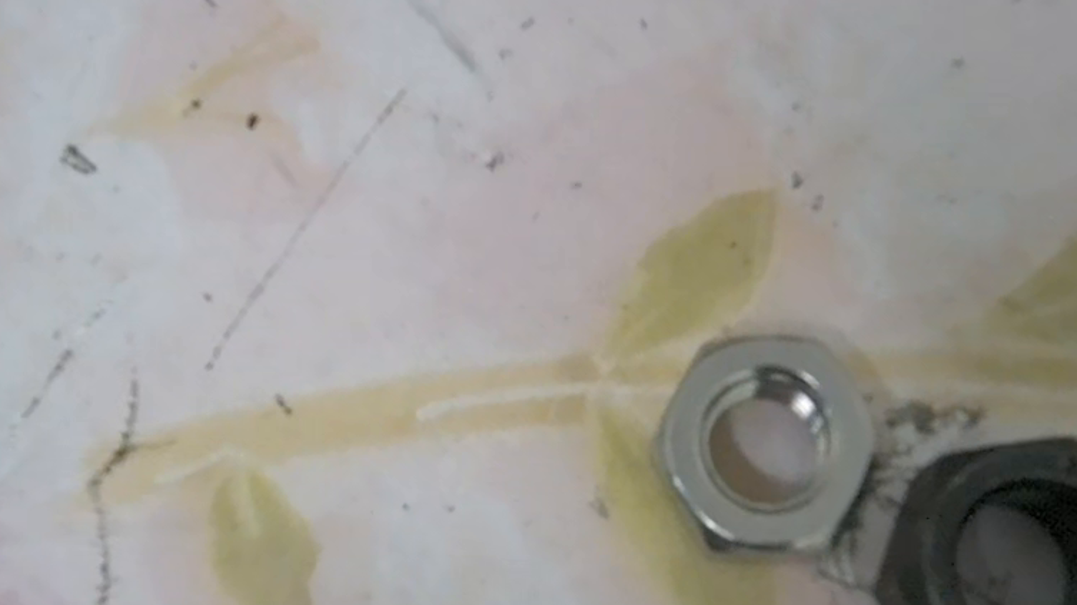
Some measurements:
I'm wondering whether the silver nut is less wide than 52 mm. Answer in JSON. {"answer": true}
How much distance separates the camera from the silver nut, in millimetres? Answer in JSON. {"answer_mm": 99}
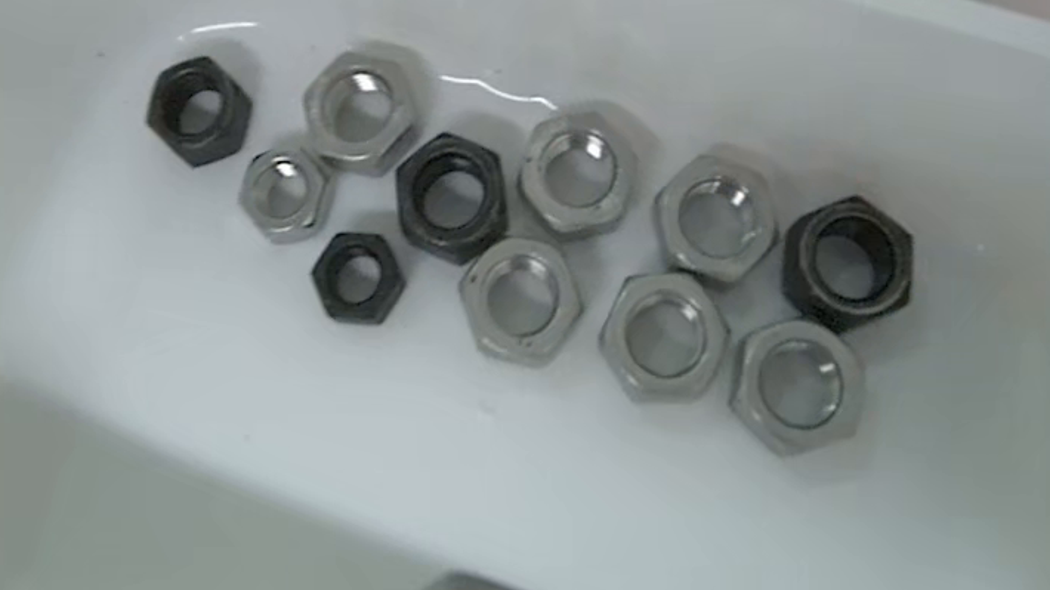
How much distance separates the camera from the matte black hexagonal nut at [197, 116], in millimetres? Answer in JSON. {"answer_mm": 236}
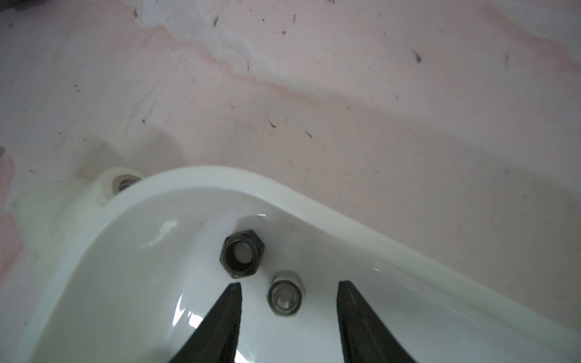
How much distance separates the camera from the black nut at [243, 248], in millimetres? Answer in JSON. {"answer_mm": 111}
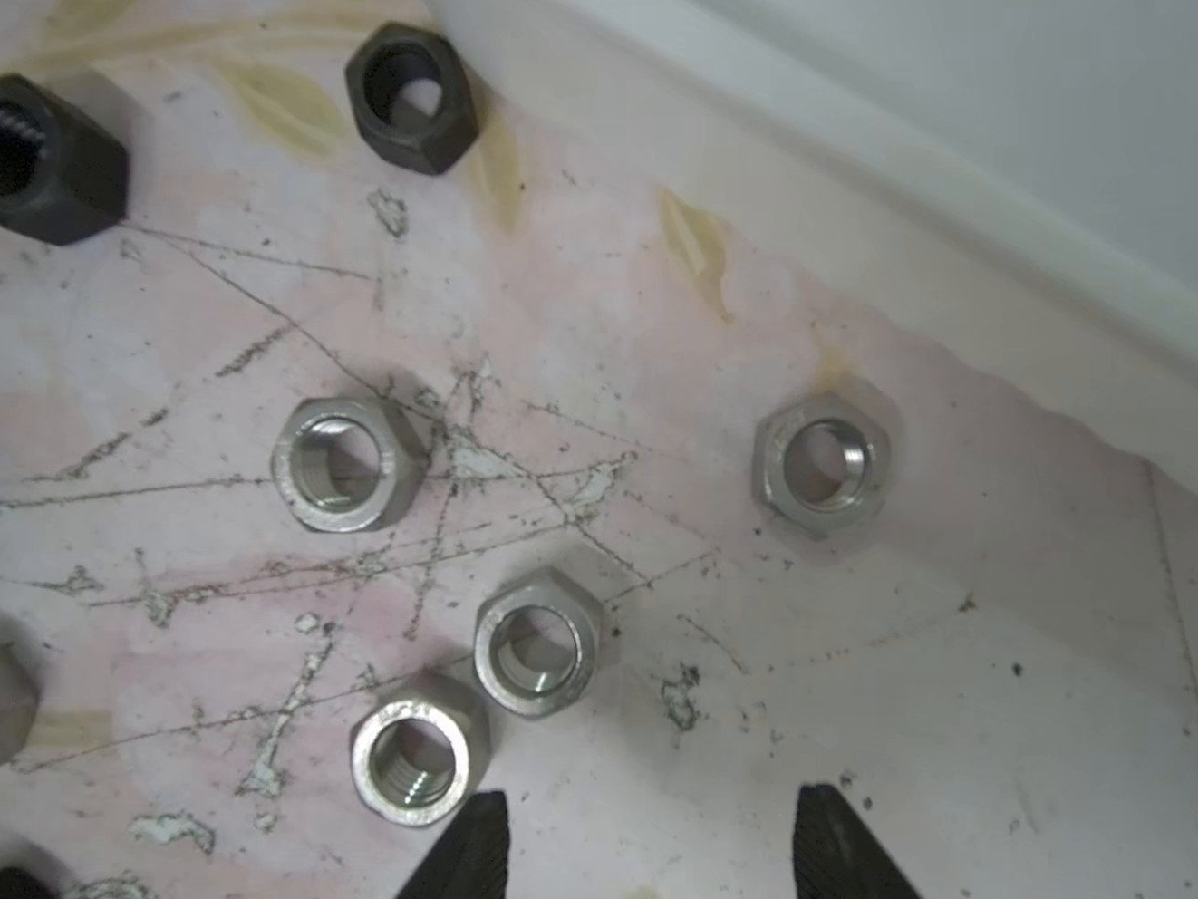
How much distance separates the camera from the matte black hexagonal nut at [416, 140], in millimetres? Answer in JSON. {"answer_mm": 112}
